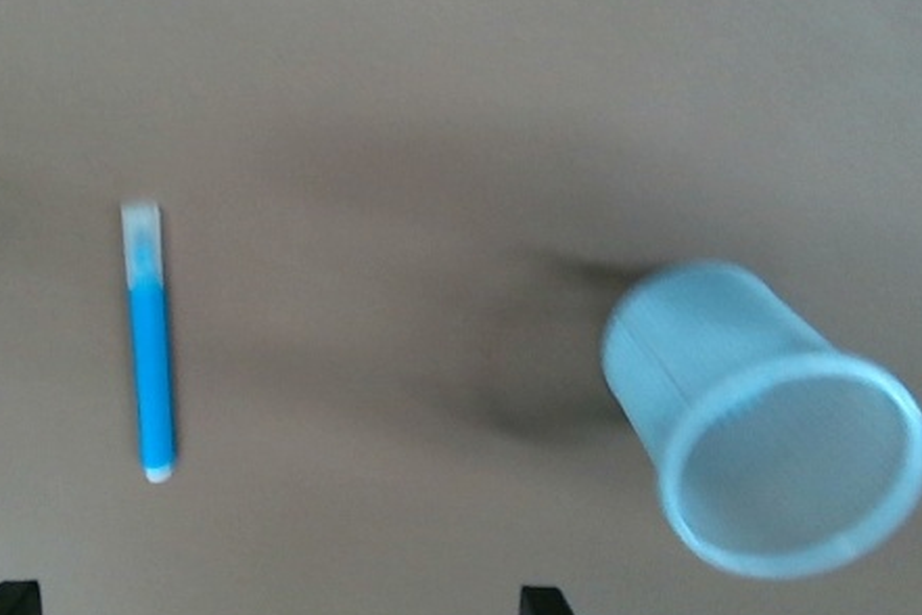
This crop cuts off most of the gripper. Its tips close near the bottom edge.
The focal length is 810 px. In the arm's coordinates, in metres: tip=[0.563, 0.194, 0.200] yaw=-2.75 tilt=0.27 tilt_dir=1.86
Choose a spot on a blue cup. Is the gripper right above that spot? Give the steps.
Blue cup: at (768, 423)
Spot straight below the gripper: (325, 271)
Offset right in the picture ≈ 0.193 m
Offset up in the picture ≈ -0.064 m
Picture right, in the arm's axes = (cos(yaw), sin(yaw)) = (cos(-2.75), sin(-2.75)) = (-0.924, -0.382)
Picture up, in the arm's axes = (-sin(yaw), cos(yaw)) = (0.382, -0.924)
Move = offset right × picture right + offset up × picture up = 0.193 × (-0.924, -0.382) + (-0.064) × (0.382, -0.924) = (-0.203, -0.015) m
Target = tip + move = (0.563, 0.194) + (-0.203, -0.015) = (0.360, 0.179) m
Distance to move = √((-0.203)² + (-0.015)²) = 0.204 m
Lined up (within 0.02 m)? 0.204 ≥ 0.02, so no
